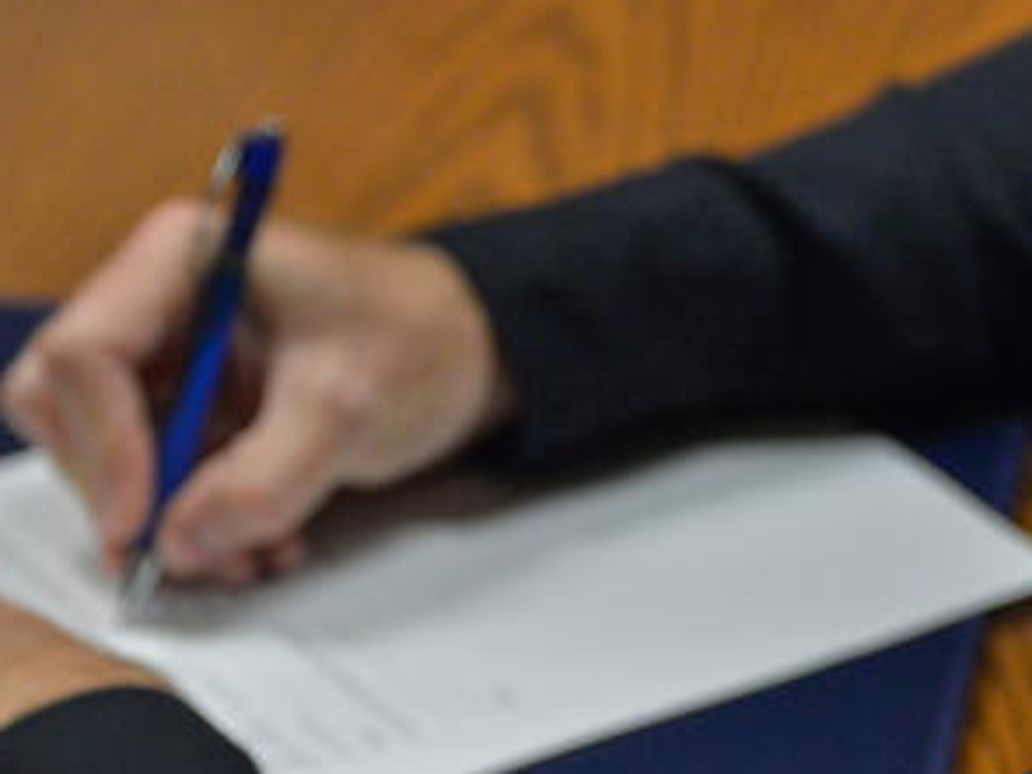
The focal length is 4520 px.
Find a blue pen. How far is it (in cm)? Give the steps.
Position in the image: (208, 341)
Edges: (131, 618), (264, 124)
Size in the image = √((264 - 131)² + (618 - 124)²) = 512 px
True size ≈ 13.0 cm
Distance = focal length × true size / size in the image = 4520 × 13.0 / 512 = 114.8 cm
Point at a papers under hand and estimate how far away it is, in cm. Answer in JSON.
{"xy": [477, 604], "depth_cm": 113.7}
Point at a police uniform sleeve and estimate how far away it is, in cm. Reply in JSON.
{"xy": [897, 246], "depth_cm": 122.0}
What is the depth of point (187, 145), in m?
1.327
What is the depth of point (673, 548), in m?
1.162
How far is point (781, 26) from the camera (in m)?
1.396
